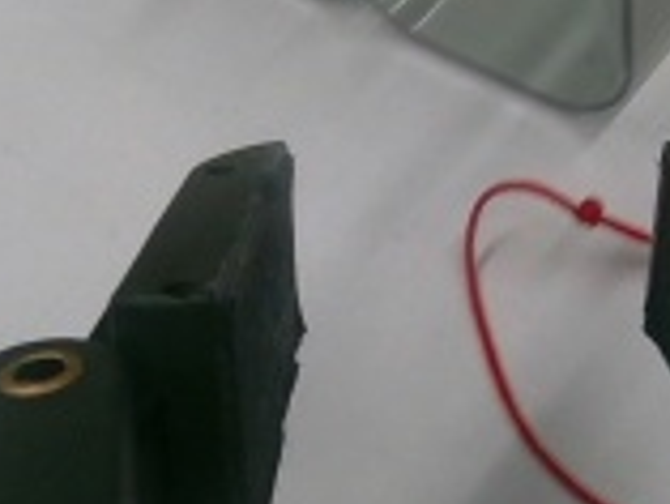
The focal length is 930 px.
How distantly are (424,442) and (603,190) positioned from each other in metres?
0.051

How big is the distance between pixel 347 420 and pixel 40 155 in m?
0.089

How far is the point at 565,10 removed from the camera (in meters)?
0.136

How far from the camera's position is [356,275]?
0.508 ft

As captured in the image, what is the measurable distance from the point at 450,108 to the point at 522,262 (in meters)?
0.035

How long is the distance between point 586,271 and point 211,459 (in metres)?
0.082

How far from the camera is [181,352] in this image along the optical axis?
8.0 cm

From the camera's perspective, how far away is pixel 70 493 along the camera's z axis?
0.066 metres

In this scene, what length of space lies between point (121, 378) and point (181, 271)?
11 millimetres

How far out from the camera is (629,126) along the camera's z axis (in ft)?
0.509

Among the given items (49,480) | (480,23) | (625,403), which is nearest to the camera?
(49,480)

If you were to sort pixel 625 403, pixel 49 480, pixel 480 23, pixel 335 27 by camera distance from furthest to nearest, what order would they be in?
pixel 335 27 → pixel 480 23 → pixel 625 403 → pixel 49 480

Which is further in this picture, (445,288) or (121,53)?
(121,53)

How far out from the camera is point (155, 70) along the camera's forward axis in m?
0.194

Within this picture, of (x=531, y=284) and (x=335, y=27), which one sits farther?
(x=335, y=27)

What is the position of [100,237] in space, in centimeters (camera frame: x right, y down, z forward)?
(-4.2, -0.3, 17.5)

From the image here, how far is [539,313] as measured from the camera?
0.465 ft

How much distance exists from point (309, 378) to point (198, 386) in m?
0.069

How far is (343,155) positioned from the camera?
169 millimetres

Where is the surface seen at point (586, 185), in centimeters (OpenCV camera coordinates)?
(4.2, -1.1, 15.1)

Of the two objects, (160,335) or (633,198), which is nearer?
(160,335)

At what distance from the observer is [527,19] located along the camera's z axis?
14.6cm

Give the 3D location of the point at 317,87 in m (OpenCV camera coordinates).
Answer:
(-0.003, -0.031, 0.179)
